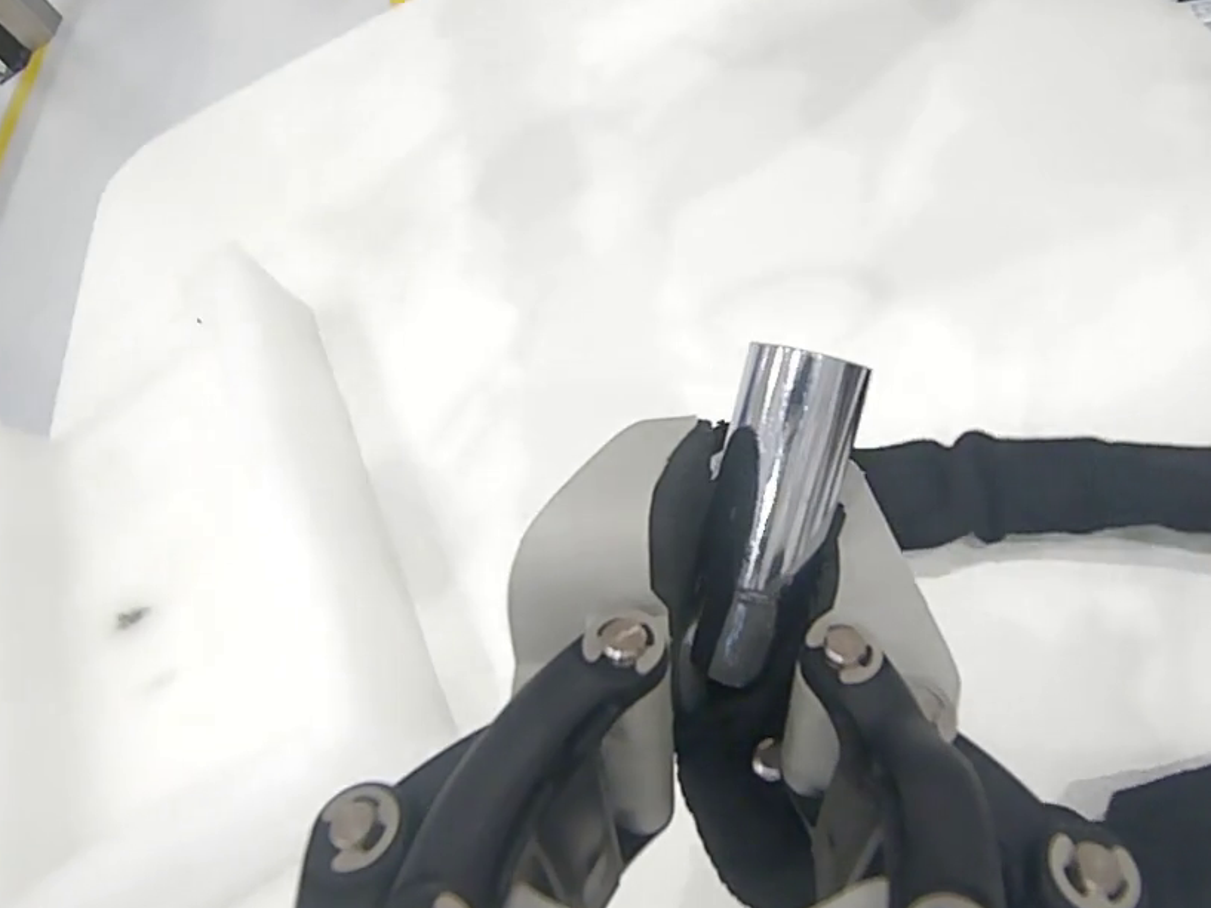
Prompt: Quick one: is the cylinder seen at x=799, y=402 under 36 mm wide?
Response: Yep

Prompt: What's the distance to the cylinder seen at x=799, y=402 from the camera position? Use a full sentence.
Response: From where the picture was taken, the cylinder seen at x=799, y=402 is about 103 mm away.

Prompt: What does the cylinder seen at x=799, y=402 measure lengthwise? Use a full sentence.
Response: Measured along its longest side, the cylinder seen at x=799, y=402 is about 51 mm.

